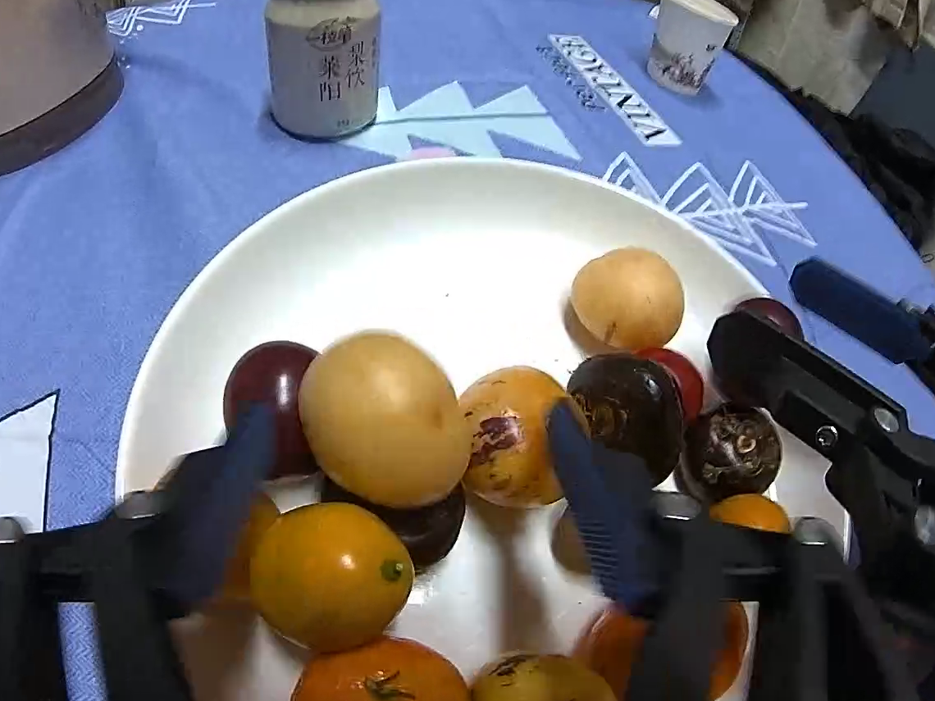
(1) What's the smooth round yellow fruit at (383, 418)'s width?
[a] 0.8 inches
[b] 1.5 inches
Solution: [b] 1.5 inches
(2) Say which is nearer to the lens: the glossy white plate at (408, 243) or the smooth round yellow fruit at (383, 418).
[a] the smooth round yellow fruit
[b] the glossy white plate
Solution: [a] the smooth round yellow fruit
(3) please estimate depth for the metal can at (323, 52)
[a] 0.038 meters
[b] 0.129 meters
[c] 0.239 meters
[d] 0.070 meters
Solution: [c] 0.239 meters
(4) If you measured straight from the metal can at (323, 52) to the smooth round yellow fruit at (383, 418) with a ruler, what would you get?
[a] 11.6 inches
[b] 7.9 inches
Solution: [b] 7.9 inches
